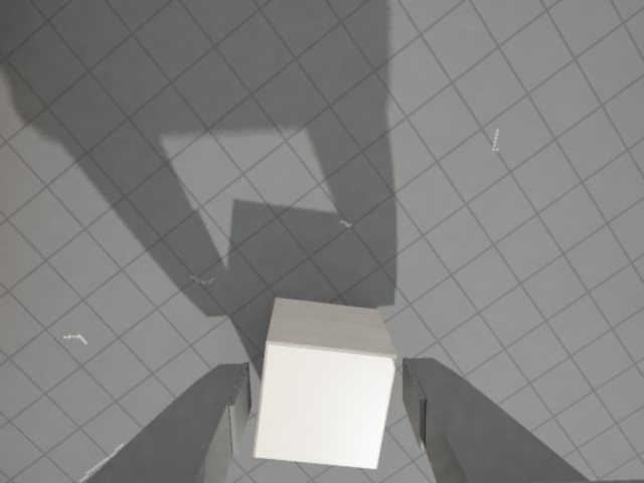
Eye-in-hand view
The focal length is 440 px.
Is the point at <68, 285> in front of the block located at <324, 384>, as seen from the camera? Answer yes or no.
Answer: no
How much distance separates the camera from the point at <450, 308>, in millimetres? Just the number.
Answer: 135
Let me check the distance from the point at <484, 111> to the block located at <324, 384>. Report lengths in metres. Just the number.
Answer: 0.086
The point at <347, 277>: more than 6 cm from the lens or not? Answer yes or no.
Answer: yes
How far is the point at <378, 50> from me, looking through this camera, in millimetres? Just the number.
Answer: 119
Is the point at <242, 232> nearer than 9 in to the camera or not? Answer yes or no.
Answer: yes
